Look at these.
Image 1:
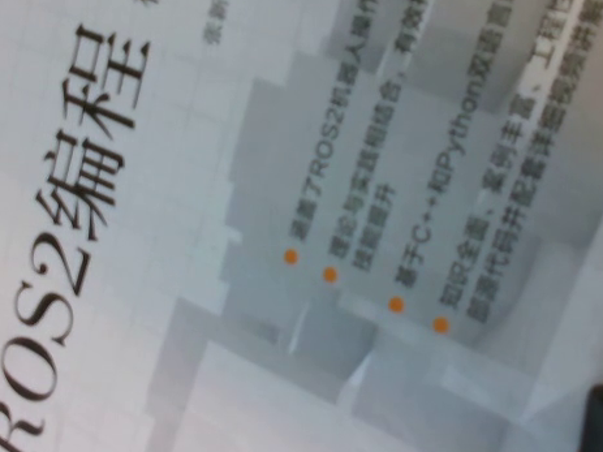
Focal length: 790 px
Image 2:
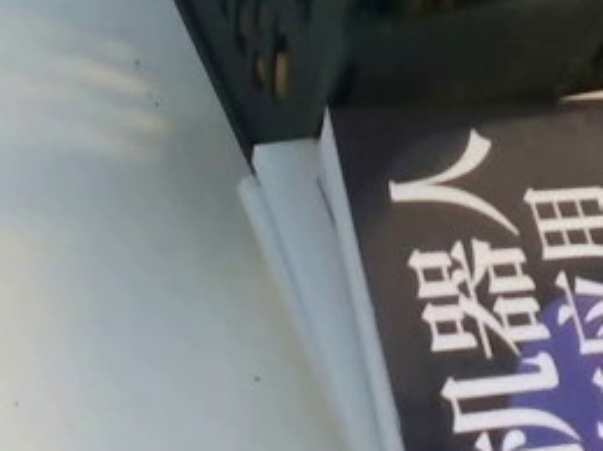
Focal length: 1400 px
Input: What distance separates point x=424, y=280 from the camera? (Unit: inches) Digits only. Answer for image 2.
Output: 13.1
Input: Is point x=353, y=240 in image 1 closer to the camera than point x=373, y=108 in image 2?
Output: Yes.
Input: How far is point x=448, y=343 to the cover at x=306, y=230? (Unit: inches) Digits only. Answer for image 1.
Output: 1.2
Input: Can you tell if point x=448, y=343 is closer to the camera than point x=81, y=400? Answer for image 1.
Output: Yes.
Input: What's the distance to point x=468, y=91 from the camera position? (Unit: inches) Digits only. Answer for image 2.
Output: 14.7
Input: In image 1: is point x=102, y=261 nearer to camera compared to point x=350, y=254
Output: No.
